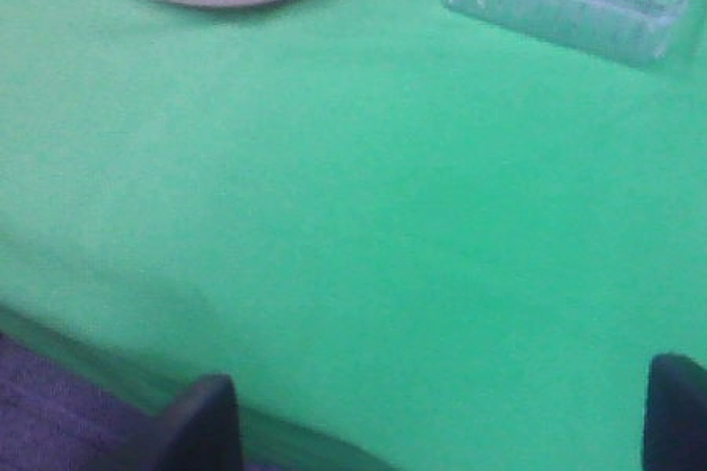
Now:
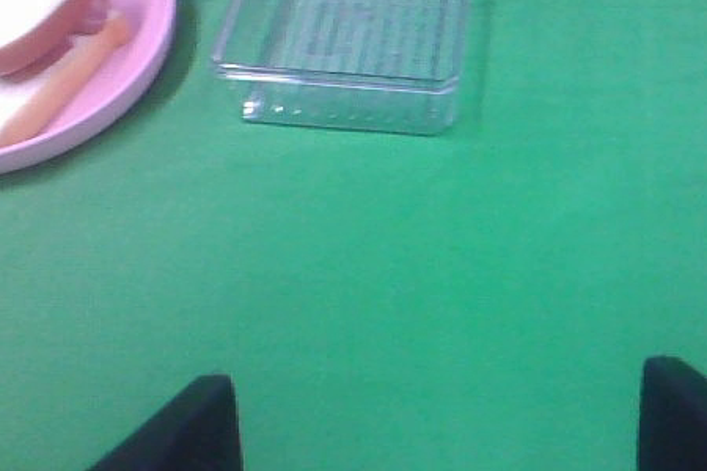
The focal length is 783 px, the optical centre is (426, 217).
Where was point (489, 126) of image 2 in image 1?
[700, 68]
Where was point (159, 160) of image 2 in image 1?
[359, 29]
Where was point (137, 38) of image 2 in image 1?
out of view
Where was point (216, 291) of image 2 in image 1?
[390, 173]
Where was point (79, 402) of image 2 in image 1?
[250, 245]
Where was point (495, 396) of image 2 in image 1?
[642, 348]
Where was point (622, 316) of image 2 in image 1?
out of view
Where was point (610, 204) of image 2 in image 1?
out of view
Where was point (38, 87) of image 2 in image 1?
out of view
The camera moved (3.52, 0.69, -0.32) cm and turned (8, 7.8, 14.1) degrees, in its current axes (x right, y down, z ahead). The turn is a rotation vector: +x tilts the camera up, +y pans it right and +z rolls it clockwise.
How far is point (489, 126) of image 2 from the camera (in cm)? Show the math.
Match in image 1: (700, 68)
Lens distortion: small
Corrected for the turn = (700, 68) rotated by (-8, -7.8, -14.1) degrees = (553, 135)
Shift in x = 553 - 489 = 64 px
Pixels from centre = 553 - 426 = 127 px
Depth = (focal length · move right - pixels from centre · move ahead) / shift = (783 · 3.52 - 127 · (-0.32)) / 64 = (2756.16 - (-40.64)) / 64 = 2796.8 / 64 = 43.7 cm
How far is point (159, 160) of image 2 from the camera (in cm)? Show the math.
Match in image 1: (359, 29)
Lens distortion: small
Corrected for the turn = (359, 29) rotated by (-8, -7.8, -14.1) degrees = (222, 172)
Shift in x = 222 - 159 = 63 px
Pixels from centre = 222 - 426 = -204 px
Depth = (focal length · move right - pixels from centre · move ahead) / shift = (783 · 3.52 - (-204) · (-0.32)) / 63 = (2756.16 - 65.28) / 63 = 2690.88 / 63 = 42.7 cm
